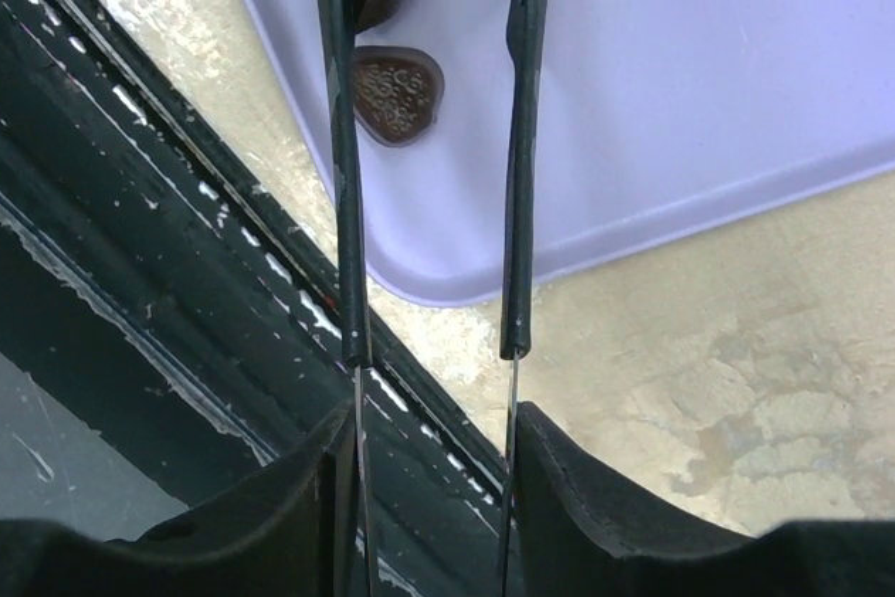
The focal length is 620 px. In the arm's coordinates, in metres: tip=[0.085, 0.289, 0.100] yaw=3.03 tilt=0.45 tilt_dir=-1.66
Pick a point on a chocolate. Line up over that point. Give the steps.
Chocolate: at (396, 71)
Where the gripper would land: (442, 294)
Gap right in the picture ≈ -0.013 m
Gap up in the picture ≈ 0.074 m
Picture right, in the arm's axes = (cos(yaw), sin(yaw)) = (cos(3.03), sin(3.03)) = (-0.994, 0.111)
Picture up, in the arm's axes = (-sin(yaw), cos(yaw)) = (-0.111, -0.994)
Move = gap right × picture right + gap up × picture up = -0.013 × (-0.994, 0.111) + 0.074 × (-0.111, -0.994) = (0.005, -0.075) m
New position = tip + move = (0.085, 0.289) + (0.005, -0.075) = (0.090, 0.214) m
Length of the move = √(0.005² + (-0.075)²) = 0.075 m
Already lined up (within 0.02 m)? 0.075 ≥ 0.02, so no
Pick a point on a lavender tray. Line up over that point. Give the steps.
Lavender tray: at (726, 107)
Where the gripper would land: (442, 294)
Gap right in the picture ≈ 0.094 m
Gap up in the picture ≈ 0.063 m
Picture right, in the arm's axes = (cos(yaw), sin(yaw)) = (cos(3.03), sin(3.03)) = (-0.994, 0.111)
Picture up, in the arm's axes = (-sin(yaw), cos(yaw)) = (-0.111, -0.994)
Move = gap right × picture right + gap up × picture up = 0.094 × (-0.994, 0.111) + 0.063 × (-0.111, -0.994) = (-0.100, -0.052) m
New position = tip + move = (0.085, 0.289) + (-0.100, -0.052) = (-0.015, 0.237) m
Length of the move = √((-0.100)² + (-0.052)²) = 0.113 m
Already lined up (within 0.02 m)? 0.113 ≥ 0.02, so no
